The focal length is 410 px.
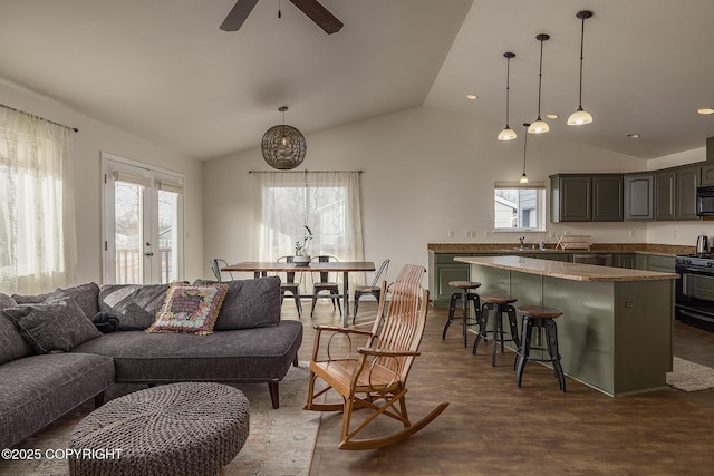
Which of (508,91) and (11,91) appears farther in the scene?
(508,91)

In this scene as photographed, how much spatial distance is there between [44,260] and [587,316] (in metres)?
4.56

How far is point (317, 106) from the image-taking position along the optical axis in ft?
19.1

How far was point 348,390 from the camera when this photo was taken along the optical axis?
7.39ft

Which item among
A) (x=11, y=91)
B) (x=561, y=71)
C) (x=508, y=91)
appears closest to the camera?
(x=11, y=91)

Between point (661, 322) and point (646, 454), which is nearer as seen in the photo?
point (646, 454)

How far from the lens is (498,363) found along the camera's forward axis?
150 inches

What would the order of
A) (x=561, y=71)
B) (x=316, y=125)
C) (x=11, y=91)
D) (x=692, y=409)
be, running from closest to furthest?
1. (x=692, y=409)
2. (x=11, y=91)
3. (x=561, y=71)
4. (x=316, y=125)

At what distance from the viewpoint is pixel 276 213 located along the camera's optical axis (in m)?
7.12

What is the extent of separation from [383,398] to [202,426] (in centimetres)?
126

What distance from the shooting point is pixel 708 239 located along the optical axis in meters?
5.57

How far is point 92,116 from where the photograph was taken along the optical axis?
4.34m

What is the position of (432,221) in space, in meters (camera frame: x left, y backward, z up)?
(-1.29, -7.06, 0.29)

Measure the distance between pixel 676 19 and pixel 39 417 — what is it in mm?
5207

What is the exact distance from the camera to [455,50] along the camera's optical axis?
489cm

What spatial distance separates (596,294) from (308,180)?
4.94 metres

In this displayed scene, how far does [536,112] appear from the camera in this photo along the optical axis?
6004 mm

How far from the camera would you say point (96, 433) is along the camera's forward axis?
170cm

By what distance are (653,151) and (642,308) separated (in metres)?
4.51

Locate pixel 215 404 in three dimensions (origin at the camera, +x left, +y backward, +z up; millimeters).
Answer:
(678, -1986, -798)

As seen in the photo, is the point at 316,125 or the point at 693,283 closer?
the point at 693,283

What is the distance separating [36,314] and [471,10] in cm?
442

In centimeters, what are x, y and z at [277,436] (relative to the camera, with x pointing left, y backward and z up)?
(48, -247, -118)
